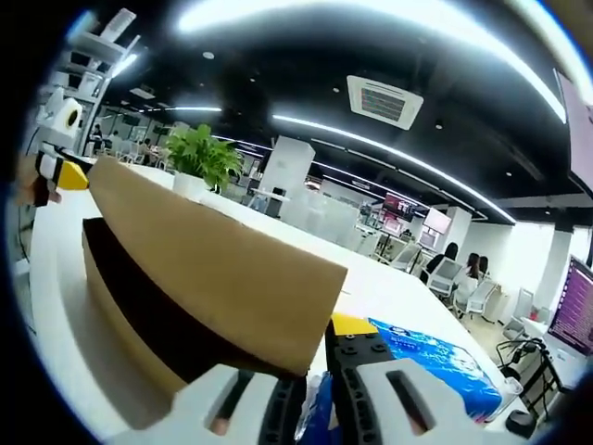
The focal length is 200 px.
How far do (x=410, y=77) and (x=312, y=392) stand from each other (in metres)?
2.570

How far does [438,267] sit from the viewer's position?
7.367 feet

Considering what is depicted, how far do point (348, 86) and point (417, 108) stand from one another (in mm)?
908

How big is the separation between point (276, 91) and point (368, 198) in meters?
3.293

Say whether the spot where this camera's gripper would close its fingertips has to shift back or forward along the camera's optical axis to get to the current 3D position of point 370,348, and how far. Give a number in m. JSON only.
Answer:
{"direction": "back", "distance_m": 0.057}

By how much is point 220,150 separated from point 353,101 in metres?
2.413

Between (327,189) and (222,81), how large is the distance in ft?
11.629

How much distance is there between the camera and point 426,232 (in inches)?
128.00

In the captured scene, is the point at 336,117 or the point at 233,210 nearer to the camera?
the point at 233,210

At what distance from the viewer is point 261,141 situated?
15.990 ft

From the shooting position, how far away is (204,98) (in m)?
3.411

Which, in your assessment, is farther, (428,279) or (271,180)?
(271,180)

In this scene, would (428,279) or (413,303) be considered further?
(428,279)

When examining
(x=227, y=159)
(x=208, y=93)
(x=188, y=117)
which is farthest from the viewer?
(x=188, y=117)

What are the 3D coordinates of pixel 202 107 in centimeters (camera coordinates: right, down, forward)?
(-287.0, -312.3, 384.0)

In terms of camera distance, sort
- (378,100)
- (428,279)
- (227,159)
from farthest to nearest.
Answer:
1. (428,279)
2. (378,100)
3. (227,159)

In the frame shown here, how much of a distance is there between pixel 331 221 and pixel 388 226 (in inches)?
99.76

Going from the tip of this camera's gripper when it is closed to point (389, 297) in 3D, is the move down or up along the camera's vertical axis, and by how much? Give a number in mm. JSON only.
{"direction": "down", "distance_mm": 174}

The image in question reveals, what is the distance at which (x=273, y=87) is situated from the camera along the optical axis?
8.885ft

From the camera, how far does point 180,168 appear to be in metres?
0.608

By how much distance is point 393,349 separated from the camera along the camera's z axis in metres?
0.110

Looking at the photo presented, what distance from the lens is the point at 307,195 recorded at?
4.197 feet

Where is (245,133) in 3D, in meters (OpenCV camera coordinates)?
(-1.829, -2.554, 4.730)

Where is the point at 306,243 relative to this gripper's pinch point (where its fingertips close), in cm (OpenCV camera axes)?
(-3.4, 2.3, 73.6)

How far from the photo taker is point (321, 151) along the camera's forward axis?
4.893 metres

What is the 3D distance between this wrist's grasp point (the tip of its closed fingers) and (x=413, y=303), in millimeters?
597

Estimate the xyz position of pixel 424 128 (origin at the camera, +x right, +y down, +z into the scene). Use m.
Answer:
(1.770, -1.521, 2.399)
